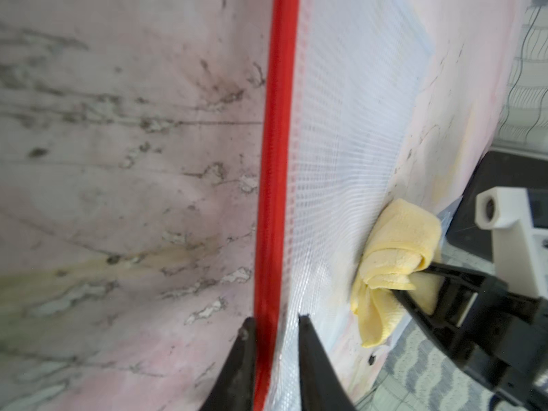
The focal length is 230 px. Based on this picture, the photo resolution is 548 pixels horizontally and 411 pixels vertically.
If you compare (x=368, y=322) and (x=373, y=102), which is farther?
(x=368, y=322)

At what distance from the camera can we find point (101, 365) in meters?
0.081

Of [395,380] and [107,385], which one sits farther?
[395,380]

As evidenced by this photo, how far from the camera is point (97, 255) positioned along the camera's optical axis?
0.225ft

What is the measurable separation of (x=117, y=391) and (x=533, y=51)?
2.435 ft

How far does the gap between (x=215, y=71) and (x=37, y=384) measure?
0.103m

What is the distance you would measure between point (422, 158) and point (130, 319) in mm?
281

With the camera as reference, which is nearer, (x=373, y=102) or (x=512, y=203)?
(x=373, y=102)

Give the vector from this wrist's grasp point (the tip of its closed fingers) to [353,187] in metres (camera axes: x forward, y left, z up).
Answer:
(0.059, -0.053, 0.060)

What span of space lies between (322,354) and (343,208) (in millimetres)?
97

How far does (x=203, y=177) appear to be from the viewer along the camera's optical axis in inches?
3.27

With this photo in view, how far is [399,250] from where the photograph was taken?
0.580ft

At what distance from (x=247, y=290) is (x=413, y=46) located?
0.588 ft

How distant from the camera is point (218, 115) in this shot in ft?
0.258

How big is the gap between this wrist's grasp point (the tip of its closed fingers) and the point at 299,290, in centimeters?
5.9

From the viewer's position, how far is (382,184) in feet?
0.630

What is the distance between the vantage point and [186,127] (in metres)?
0.073

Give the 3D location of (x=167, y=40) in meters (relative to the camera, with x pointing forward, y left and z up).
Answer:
(0.062, 0.029, 0.042)

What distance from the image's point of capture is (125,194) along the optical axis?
0.223 ft

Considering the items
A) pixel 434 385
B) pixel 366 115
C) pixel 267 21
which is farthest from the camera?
pixel 434 385

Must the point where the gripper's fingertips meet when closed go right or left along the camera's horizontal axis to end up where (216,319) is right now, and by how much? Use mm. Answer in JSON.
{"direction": "left", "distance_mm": 29}

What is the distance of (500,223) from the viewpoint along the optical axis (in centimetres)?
18.4

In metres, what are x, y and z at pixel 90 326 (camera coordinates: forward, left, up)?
(0.074, 0.058, -0.036)

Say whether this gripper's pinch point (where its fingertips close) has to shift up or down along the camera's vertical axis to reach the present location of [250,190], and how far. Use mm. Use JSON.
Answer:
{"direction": "up", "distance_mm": 55}

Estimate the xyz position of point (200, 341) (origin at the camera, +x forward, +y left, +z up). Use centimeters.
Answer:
(10.9, 3.4, -5.9)

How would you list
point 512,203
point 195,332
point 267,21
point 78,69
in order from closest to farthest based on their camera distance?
1. point 78,69
2. point 267,21
3. point 195,332
4. point 512,203

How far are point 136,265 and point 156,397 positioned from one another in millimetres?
66
